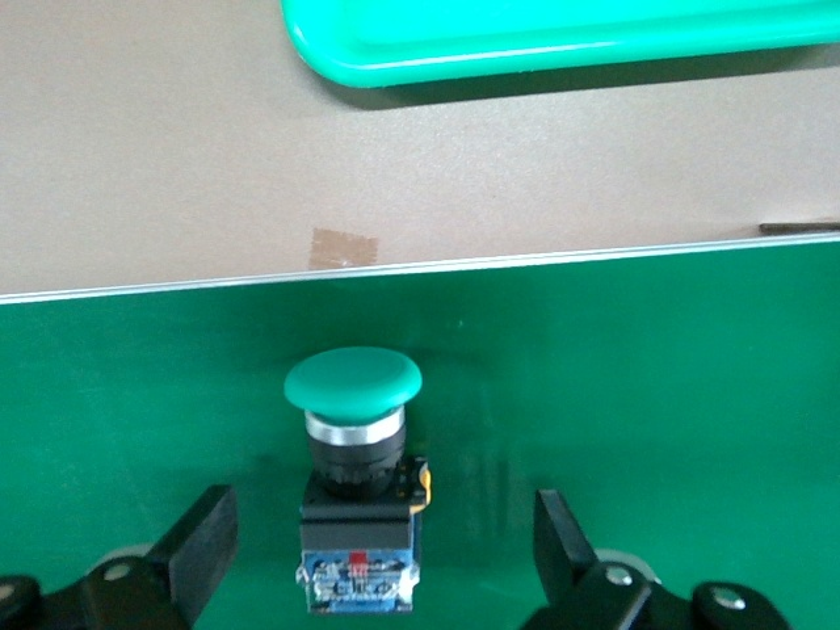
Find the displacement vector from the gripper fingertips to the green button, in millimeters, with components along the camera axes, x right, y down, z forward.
(-10, -40, -19)

